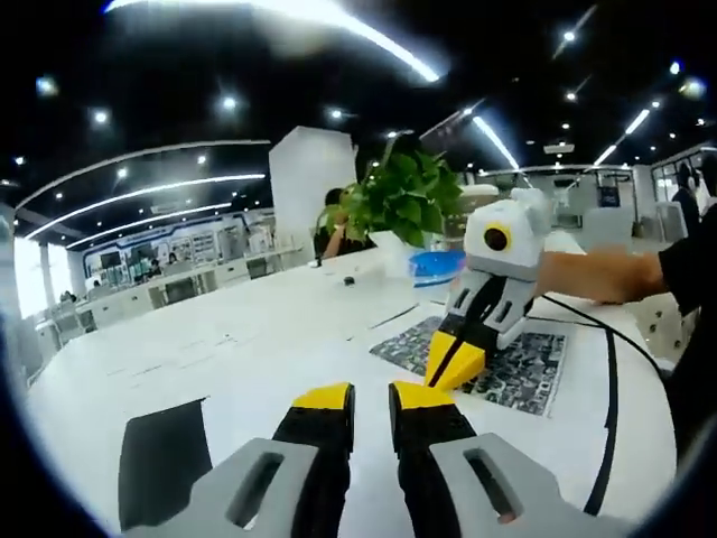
Prompt: What's the depth to the spot at (351, 289)?
Response: Somewhere near 0.57 metres.

Prompt: Taking 9 metres as the threshold, is the spot at (537, 140) beyond it from the camera? Answer yes or no.
Response: No

Prompt: nearer the camera? the spot at (492, 96) or the spot at (519, 172)
Response: Pretty sure it's the spot at (492, 96).

Prompt: which one is more distant the spot at (380, 198) or the spot at (448, 353)
Response: The spot at (380, 198), it's more distant.

Prompt: Report the depth value at the spot at (244, 145).
Response: Somewhere near 3.28 metres.

